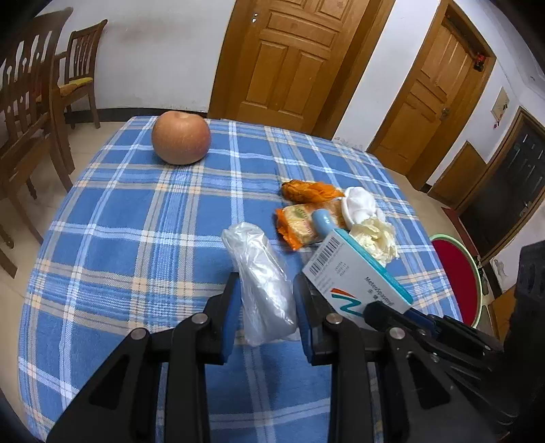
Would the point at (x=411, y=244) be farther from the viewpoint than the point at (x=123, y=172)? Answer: yes
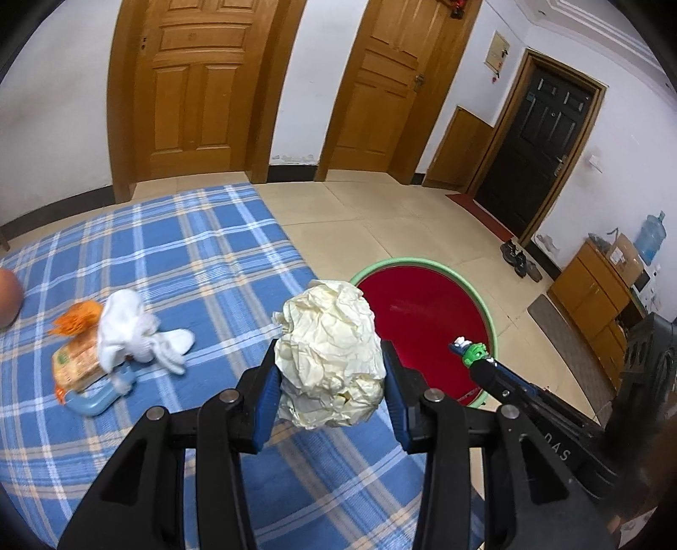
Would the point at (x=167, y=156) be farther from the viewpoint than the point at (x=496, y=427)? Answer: yes
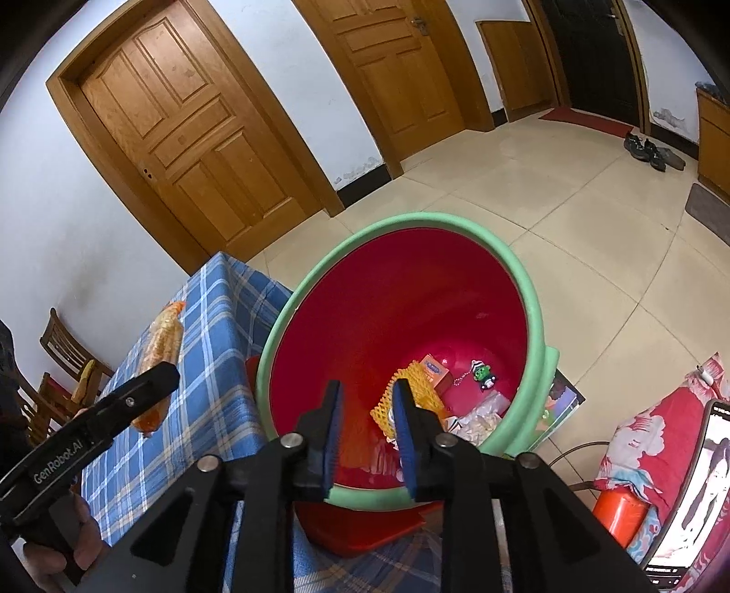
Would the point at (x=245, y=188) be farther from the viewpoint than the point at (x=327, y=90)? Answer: yes
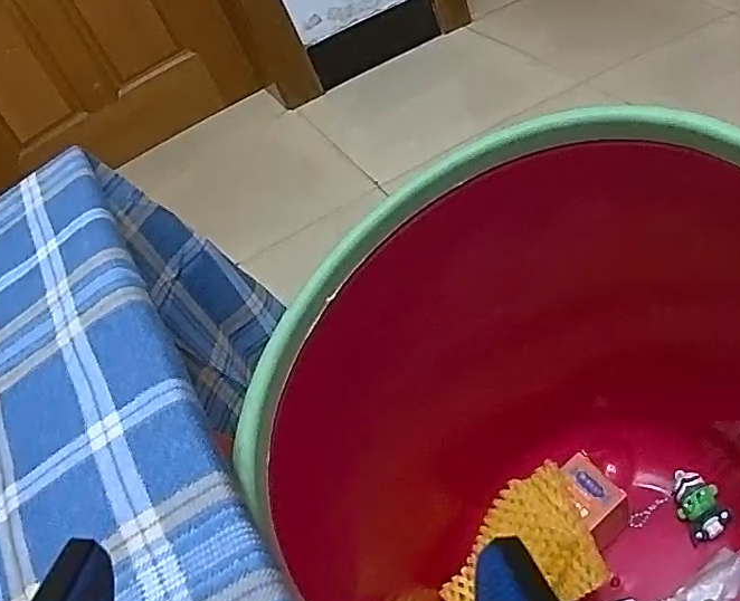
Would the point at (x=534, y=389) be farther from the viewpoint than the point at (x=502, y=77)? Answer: no
